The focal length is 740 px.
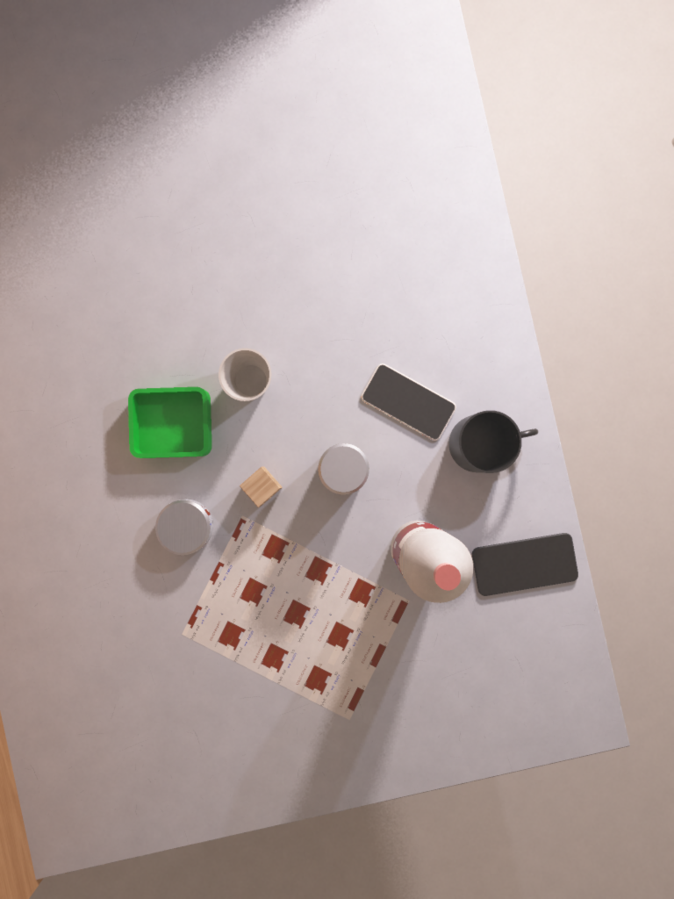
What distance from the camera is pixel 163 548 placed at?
3.853ft

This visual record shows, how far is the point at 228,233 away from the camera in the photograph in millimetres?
1186

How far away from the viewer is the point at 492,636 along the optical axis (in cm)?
117.2

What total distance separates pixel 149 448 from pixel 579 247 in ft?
3.982

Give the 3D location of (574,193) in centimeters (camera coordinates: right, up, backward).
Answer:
(58.6, 63.1, -183.1)

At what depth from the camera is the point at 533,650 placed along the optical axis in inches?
46.11

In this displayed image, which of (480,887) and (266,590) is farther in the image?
(480,887)

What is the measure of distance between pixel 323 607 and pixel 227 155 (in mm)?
736

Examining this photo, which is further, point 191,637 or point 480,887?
point 480,887

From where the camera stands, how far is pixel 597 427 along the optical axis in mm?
1818

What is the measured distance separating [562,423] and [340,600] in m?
0.898

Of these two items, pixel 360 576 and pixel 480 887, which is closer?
pixel 360 576

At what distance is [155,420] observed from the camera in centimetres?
117.6

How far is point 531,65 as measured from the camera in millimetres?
1838

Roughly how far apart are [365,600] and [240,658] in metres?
0.217

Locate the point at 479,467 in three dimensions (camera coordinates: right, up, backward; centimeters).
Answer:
(22.6, -2.8, -117.4)

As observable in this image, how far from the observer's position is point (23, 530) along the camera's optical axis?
117.5cm
